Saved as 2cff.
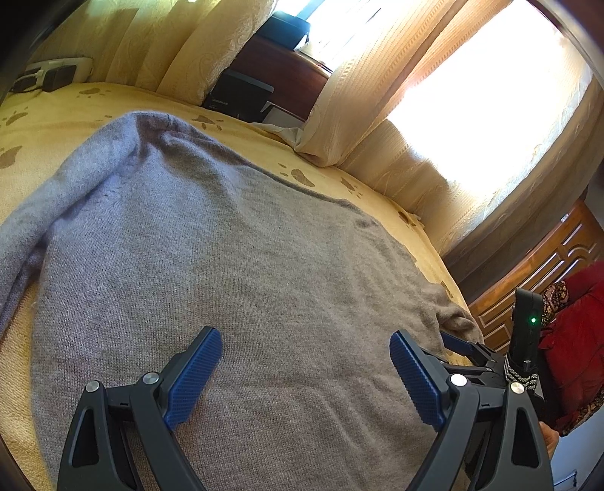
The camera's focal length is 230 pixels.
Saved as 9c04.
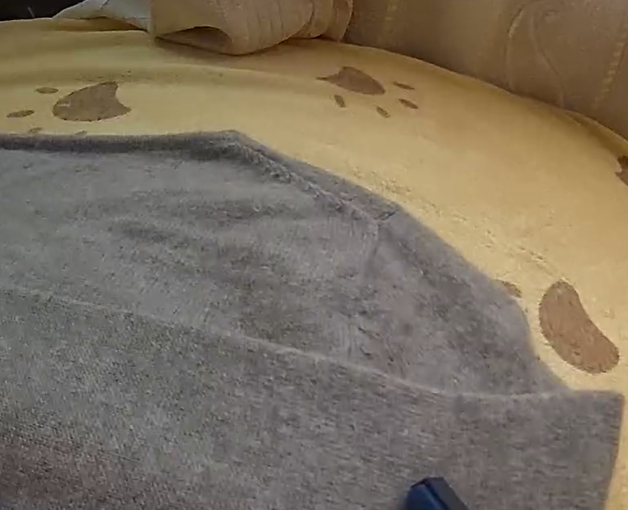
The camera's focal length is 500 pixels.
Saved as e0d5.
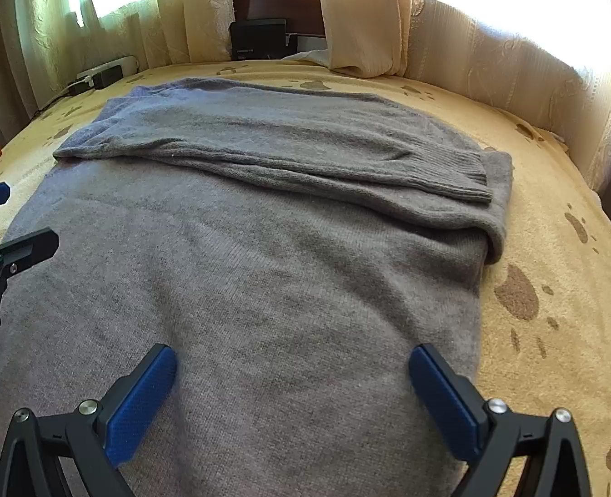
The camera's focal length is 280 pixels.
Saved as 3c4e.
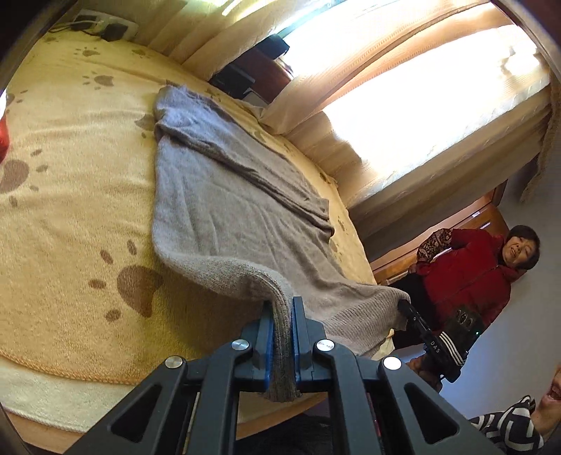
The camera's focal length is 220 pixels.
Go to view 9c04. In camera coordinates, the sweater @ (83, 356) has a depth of 11.9 cm.
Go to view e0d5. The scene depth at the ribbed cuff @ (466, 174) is 18.4 cm.
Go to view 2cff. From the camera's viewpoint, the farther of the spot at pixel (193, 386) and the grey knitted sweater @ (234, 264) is the grey knitted sweater @ (234, 264).
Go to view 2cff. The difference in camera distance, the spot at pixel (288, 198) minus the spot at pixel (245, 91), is -5.0 cm.
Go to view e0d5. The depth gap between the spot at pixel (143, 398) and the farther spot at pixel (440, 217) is 6.8 cm.
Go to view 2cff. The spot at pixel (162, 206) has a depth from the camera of 14.1 cm.
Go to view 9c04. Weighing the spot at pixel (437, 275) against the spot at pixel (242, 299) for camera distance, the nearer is the spot at pixel (242, 299).
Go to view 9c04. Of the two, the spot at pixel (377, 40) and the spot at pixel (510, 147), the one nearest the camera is the spot at pixel (510, 147).
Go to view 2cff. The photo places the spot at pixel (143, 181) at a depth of 14.0 cm.
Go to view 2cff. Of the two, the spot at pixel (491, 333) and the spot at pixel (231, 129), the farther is the spot at pixel (491, 333).
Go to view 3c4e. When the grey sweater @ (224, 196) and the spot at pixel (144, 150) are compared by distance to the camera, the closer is the spot at pixel (144, 150).
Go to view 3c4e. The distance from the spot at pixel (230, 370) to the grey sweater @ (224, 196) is 24.4 cm.
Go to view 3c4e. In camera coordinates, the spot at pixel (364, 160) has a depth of 80.0 cm.
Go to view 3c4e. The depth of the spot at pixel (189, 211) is 21.0 cm.
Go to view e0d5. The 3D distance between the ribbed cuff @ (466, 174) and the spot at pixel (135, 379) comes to 23.5 cm.
